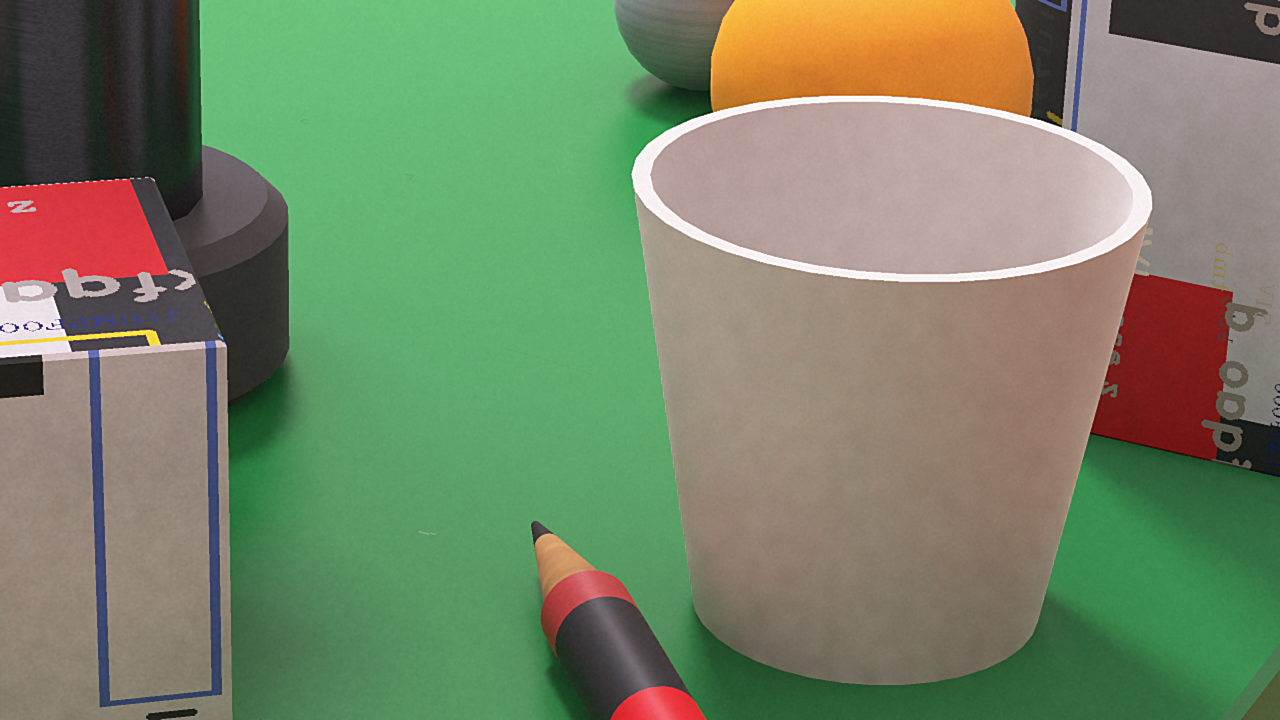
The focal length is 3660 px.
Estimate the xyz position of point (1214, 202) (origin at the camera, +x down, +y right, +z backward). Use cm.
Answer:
(-2.9, 10.5, -67.1)

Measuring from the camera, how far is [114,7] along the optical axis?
66.6cm

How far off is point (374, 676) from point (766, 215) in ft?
0.352

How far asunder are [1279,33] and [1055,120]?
182mm

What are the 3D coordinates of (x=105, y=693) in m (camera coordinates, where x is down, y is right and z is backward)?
(0.052, -0.083, -0.567)

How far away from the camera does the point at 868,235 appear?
25.37 inches

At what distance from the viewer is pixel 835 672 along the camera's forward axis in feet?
1.987

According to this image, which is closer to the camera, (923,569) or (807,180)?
(923,569)

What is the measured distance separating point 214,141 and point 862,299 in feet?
0.983

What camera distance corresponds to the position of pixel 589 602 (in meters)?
0.597

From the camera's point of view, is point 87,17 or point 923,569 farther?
point 87,17

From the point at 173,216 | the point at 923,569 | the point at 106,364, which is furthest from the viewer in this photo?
the point at 173,216

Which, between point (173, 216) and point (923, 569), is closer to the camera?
point (923, 569)

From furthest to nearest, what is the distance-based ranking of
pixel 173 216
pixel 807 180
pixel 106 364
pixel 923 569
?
1. pixel 173 216
2. pixel 807 180
3. pixel 923 569
4. pixel 106 364

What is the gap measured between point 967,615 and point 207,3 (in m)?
0.383

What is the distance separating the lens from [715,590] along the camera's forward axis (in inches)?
24.16

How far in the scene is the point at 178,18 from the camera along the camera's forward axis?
67.8 centimetres

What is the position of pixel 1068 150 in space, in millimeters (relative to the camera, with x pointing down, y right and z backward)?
(-36, 73, -625)

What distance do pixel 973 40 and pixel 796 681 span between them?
0.198 meters

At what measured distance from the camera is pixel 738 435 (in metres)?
0.590

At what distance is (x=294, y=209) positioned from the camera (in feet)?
2.608

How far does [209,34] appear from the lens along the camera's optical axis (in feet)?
2.956

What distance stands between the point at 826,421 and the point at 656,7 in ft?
0.944
